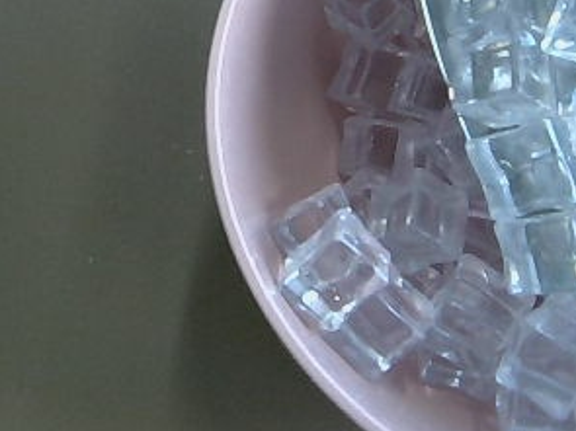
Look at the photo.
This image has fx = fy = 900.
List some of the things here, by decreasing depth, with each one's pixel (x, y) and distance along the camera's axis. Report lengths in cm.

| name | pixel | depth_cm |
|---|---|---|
| clear ice cube | [307, 215] | 26.3 |
| clear ice cube | [420, 217] | 26.0 |
| clear ice cube | [385, 326] | 25.0 |
| clear ice cube | [477, 318] | 24.7 |
| clear ice cube | [342, 264] | 24.6 |

